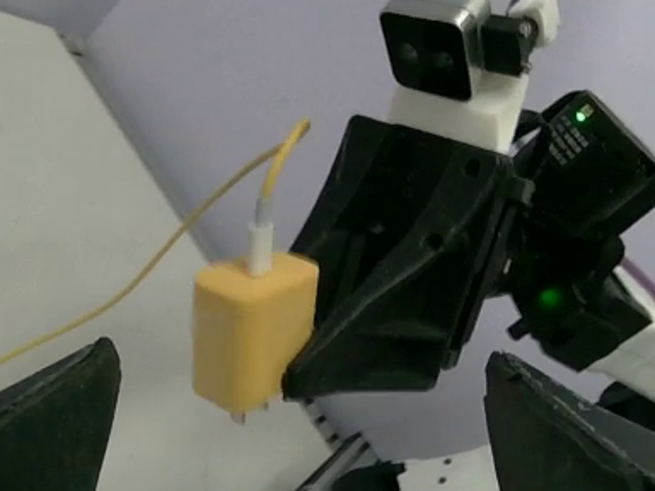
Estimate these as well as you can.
The width of the yellow-orange square plug block seen at column 253, row 321 is 0.041 m.
The distance from the camera to the yellow-orange square plug block seen at column 253, row 321 is 0.202 m.
